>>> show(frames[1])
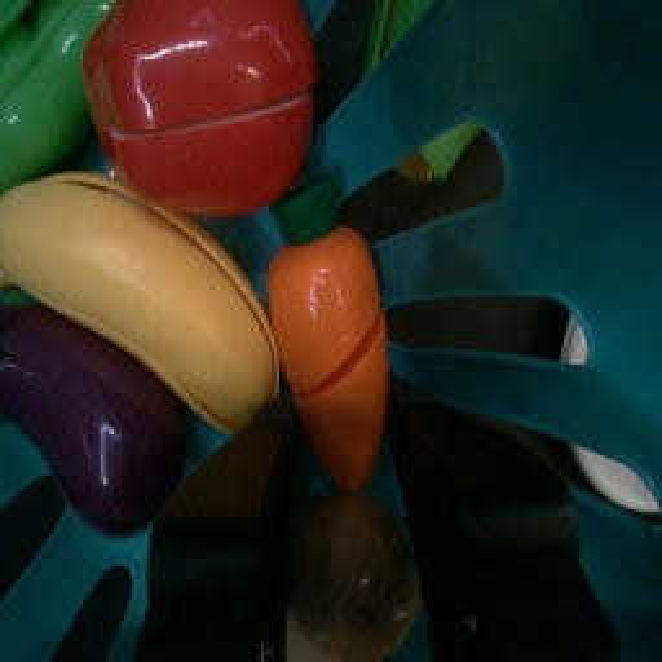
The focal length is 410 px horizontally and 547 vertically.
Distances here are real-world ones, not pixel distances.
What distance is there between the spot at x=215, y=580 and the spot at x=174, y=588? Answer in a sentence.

A straight line from the spot at x=215, y=580 to the spot at x=174, y=588 would be 7 mm long.

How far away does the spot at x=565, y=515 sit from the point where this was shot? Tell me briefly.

The depth of the spot at x=565, y=515 is 72 mm.

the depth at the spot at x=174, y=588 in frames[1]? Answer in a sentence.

In camera coordinates, the spot at x=174, y=588 in frames[1] has a depth of 69 mm.

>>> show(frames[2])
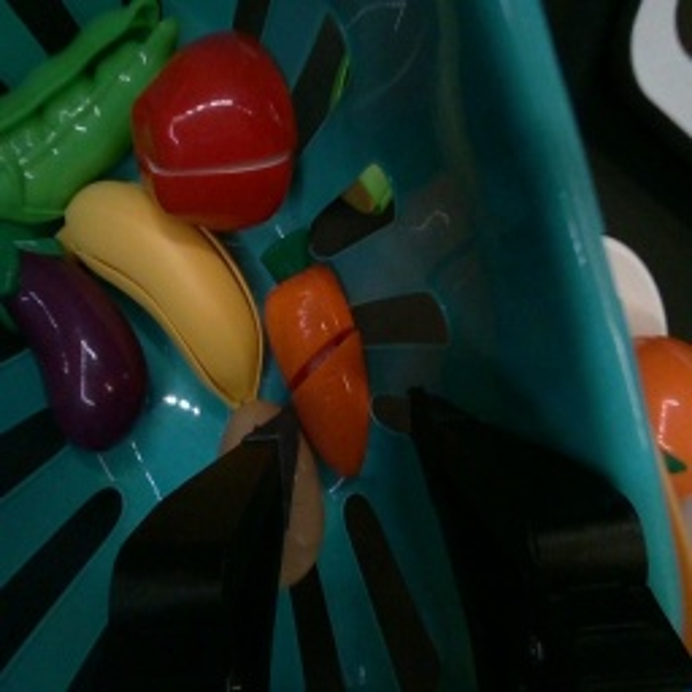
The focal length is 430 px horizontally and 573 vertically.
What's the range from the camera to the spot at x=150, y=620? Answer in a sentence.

Along the camera's viewing axis, the spot at x=150, y=620 is 69 mm out.

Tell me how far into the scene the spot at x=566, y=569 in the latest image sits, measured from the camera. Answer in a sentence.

The z-distance from the camera to the spot at x=566, y=569 in the latest image is 71 mm.

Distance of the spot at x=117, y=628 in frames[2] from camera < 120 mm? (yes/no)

yes

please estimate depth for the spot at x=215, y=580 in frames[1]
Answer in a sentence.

The range from the camera to the spot at x=215, y=580 in frames[1] is 70 mm.

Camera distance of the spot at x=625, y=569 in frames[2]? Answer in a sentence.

In camera coordinates, the spot at x=625, y=569 in frames[2] has a depth of 72 mm.

